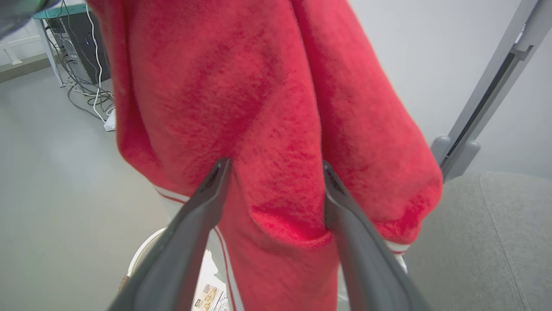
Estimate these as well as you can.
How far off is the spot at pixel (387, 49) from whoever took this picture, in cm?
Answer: 53
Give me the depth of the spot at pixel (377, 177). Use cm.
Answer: 10
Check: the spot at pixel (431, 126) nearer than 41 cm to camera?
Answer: nope
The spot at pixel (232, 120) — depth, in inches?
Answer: 4
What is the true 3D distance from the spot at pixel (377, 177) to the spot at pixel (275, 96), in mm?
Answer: 59
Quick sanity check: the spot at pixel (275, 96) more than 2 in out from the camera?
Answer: yep
